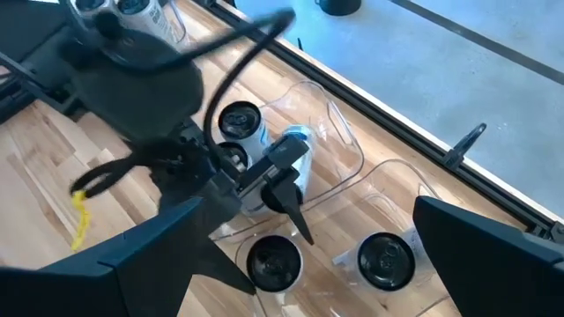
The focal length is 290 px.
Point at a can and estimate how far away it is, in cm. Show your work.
Pixel: (243, 130)
Opposite edges: (235, 142), (259, 110)
Span in the image = sqrt((259 - 235)^2 + (142 - 110)^2) = 40 px
Physical span: about 4.9 cm
Distance = focal length * physical span / span in the image = 290 * 4.9 / 40 = 35.5 cm
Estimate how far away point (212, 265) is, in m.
0.255
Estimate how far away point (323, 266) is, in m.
0.422
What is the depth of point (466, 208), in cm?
43.5
